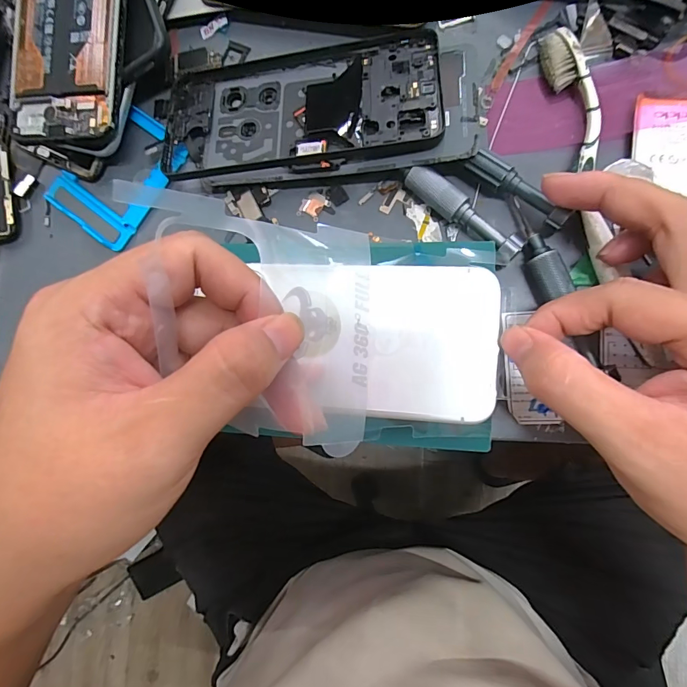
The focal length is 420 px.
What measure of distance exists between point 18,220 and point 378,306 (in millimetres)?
262

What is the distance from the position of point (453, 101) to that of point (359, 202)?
0.073 metres

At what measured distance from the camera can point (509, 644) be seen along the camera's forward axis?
0.301 m

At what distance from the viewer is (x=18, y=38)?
0.251m

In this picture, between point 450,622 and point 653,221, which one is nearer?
point 653,221

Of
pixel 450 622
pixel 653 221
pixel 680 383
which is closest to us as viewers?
pixel 680 383

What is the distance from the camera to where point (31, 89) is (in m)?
0.251

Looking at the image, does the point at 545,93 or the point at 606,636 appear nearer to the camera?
the point at 545,93

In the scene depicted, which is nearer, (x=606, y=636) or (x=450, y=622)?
(x=450, y=622)

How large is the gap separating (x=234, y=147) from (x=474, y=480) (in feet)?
2.784

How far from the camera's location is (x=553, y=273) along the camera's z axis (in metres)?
0.212

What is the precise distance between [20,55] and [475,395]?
0.329m

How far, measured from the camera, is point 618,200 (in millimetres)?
181

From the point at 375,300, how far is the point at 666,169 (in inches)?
6.58

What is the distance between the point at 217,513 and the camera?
18.10 inches

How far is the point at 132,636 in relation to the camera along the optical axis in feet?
3.327

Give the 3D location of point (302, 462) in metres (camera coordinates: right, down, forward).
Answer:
(-0.096, 0.282, 0.990)

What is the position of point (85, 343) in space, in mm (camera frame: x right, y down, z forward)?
(-80, 0, 128)

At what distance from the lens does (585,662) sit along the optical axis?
39.4 cm

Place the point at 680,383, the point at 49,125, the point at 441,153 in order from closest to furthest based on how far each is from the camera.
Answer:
the point at 680,383 → the point at 441,153 → the point at 49,125

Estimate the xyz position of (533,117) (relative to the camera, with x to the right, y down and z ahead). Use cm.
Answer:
(10.6, -12.6, 23.2)

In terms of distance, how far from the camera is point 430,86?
23.0cm

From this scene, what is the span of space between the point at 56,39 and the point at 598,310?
33.0 centimetres
